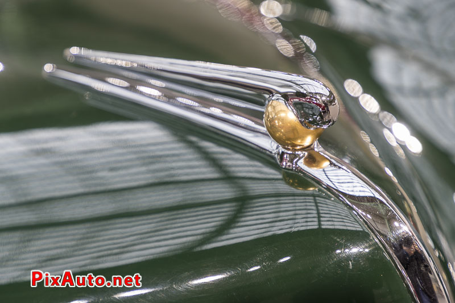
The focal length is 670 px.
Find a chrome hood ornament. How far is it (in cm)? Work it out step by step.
Pixel: (210, 92)
Edge pixels: (46, 65), (338, 115)
Size in the image = sqrt((338 - 46)**2 + (115 - 65)**2) = 296 px
True size ~ 17.9 cm
Distance from the camera = focal length * true size / size in the image = 670 * 17.9 / 296 = 40.5 cm
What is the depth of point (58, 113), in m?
0.422
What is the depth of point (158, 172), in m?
0.377
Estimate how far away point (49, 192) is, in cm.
36.3
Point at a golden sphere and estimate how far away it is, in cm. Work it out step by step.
Pixel: (288, 127)
Edge pixels: (265, 110), (310, 144)
Size in the image = sqrt((310 - 265)**2 + (144 - 110)**2) = 56 px
True size ~ 3.1 cm
Distance from the camera = focal length * true size / size in the image = 670 * 3.1 / 56 = 37.1 cm
